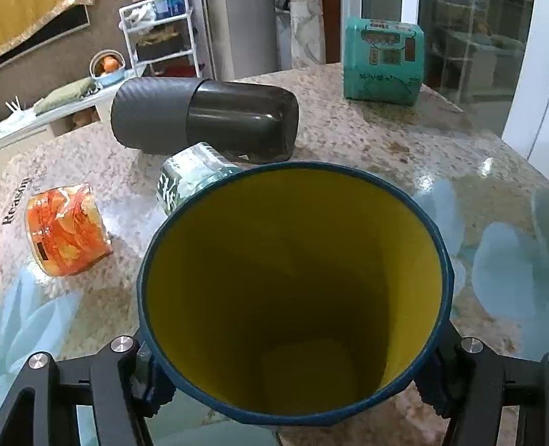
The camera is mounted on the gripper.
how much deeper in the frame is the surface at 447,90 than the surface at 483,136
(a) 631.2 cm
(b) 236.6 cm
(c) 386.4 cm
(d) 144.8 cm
(d) 144.8 cm
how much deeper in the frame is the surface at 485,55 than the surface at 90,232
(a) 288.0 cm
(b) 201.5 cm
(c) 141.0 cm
(c) 141.0 cm
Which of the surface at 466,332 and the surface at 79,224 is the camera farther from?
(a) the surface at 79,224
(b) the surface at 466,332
(a) the surface at 79,224
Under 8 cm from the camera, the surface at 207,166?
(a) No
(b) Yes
(a) No
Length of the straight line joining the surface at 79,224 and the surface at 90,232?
1.0 cm
